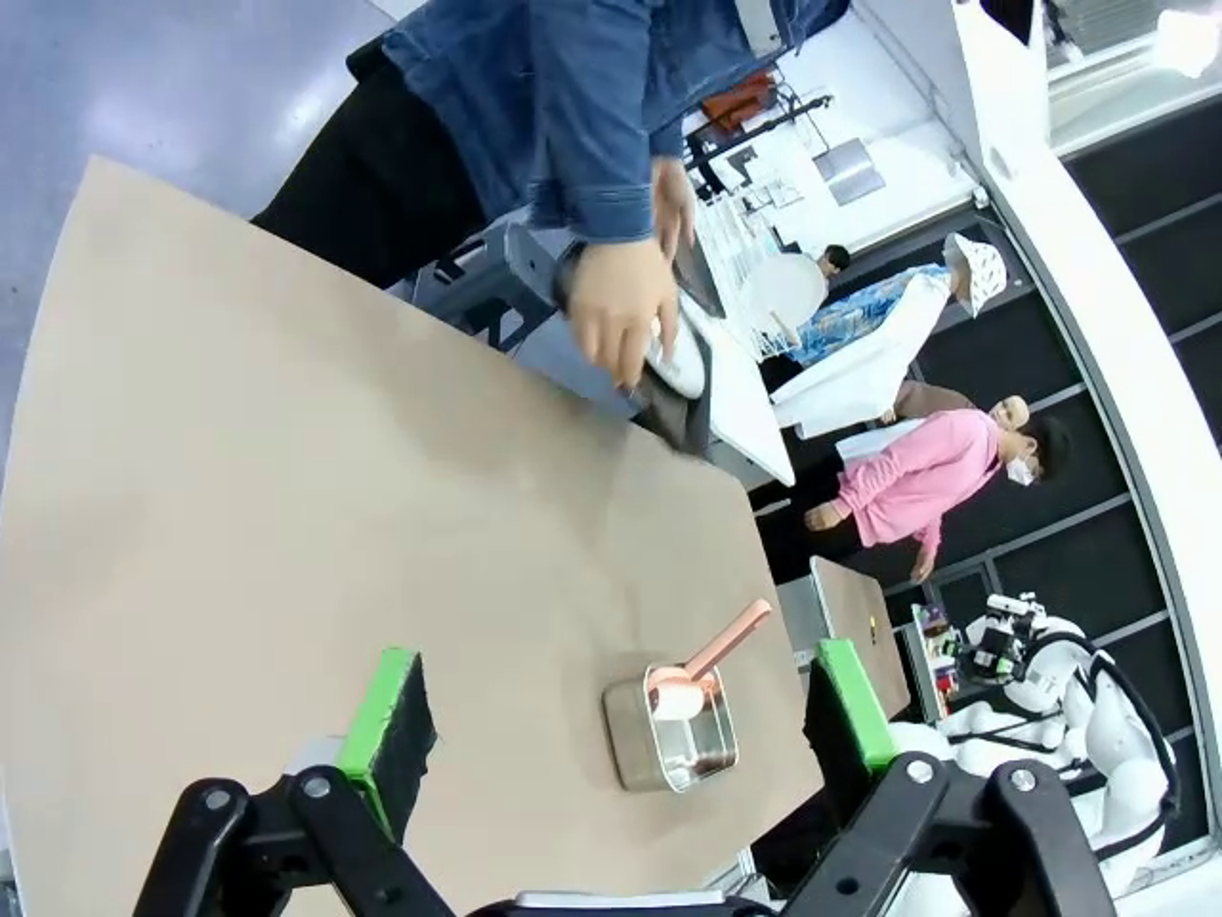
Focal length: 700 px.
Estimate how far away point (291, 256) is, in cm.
50.2
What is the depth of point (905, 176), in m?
4.076
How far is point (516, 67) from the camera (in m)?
0.621
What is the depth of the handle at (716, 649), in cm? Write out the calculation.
True size ≈ 10.8 cm
Edge pixels: (688, 675), (767, 603)
Apparent size = √((767 − 688)² + (675 − 603)²) = 107 px
Distance from the camera = focal length × true size / apparent size = 700 × 10.8 / 107 = 70.7 cm
